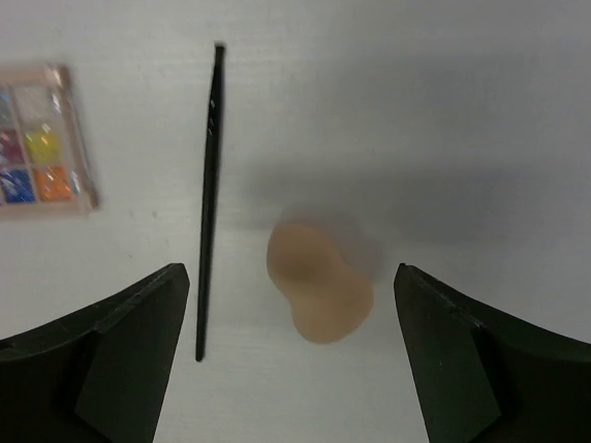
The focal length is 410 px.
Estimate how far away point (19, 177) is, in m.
0.200
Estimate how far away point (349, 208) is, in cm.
19.0
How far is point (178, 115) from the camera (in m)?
0.185
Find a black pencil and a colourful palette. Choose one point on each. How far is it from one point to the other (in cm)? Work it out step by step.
Black pencil: at (208, 198), depth ≈ 19.4 cm
Colourful palette: at (25, 140), depth ≈ 19.4 cm
Difference in the image plane ≈ 9.3 cm
Depth difference = 19.4 - 19.4 = 0.0 cm
Straight-line distance = sqrt(difference in the image plane^2 + depth difference^2) = sqrt(9.3^2 + 0.0^2) = 9.3 cm
